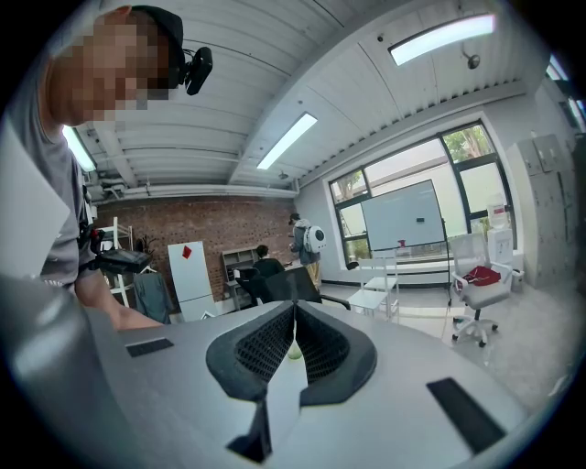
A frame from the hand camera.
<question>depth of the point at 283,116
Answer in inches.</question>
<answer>55.7 inches</answer>
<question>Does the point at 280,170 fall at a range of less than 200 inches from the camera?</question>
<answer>Yep</answer>
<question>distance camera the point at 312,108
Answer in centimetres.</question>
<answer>134.1 centimetres</answer>
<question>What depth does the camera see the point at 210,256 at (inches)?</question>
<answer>90.8 inches</answer>
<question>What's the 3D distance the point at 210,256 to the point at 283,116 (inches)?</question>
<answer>100.1 inches</answer>
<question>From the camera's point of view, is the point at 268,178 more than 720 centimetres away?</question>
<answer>Nope</answer>
